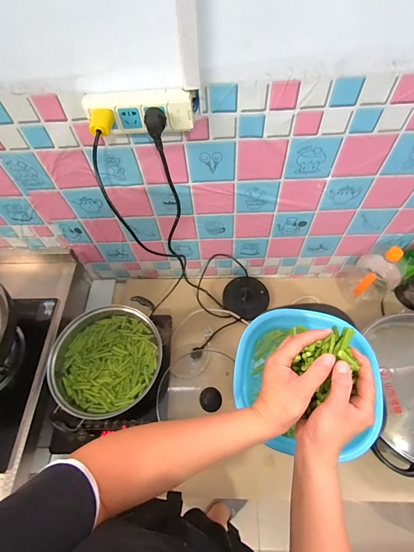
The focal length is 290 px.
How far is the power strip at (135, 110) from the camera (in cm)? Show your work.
Edges: (84, 113), (192, 109)
True span ~ 17.7 cm
Span in pixels = sqrt((192 - 84)**2 + (113 - 109)**2) = 108 px
Distance = focal length * true span / span in pixels = 290 * 17.7 / 108 = 47.5 cm
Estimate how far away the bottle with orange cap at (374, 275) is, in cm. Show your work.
Edges: (336, 276), (402, 256)
True span ~ 20.3 cm
Span in pixels = sqrt((402 - 336)**2 + (276 - 256)**2) = 69 px
Distance = focal length * true span / span in pixels = 290 * 20.3 / 69 = 85.3 cm
